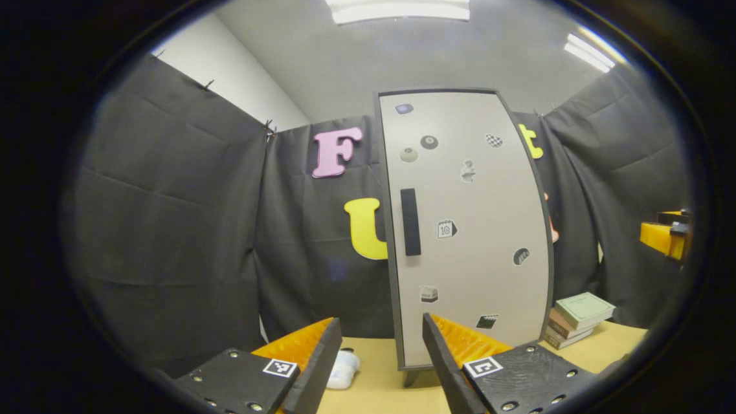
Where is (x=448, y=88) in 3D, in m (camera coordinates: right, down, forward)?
(0.235, -0.411, 0.498)

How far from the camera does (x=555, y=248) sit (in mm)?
732

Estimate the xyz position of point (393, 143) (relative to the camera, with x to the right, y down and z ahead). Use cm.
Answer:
(6.0, -17.7, 48.0)

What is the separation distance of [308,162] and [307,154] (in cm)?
7.1

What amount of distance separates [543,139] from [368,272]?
150.1 centimetres

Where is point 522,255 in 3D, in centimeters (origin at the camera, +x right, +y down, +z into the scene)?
(32.5, 11.4, 33.7)

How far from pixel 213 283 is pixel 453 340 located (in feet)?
3.22

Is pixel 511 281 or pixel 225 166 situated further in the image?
pixel 225 166

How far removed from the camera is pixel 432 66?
5.598 ft

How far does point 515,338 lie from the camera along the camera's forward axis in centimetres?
27.7

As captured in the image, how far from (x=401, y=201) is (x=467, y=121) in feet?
1.03

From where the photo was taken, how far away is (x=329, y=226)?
39.24 inches

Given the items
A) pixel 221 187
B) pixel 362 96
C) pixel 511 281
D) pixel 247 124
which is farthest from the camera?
pixel 362 96

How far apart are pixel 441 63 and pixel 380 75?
2.394ft

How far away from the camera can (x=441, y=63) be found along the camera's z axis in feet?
5.29

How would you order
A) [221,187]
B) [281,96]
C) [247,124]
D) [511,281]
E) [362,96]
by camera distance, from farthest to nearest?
[362,96]
[281,96]
[247,124]
[221,187]
[511,281]

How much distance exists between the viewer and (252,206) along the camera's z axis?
3.428 feet

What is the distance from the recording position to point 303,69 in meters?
1.84

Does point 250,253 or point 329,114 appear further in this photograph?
point 329,114

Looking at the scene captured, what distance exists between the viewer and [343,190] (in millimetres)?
1051

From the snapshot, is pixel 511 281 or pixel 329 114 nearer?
pixel 511 281

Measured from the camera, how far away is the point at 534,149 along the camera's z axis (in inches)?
38.29

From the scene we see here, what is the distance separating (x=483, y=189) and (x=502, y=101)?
1.156 feet
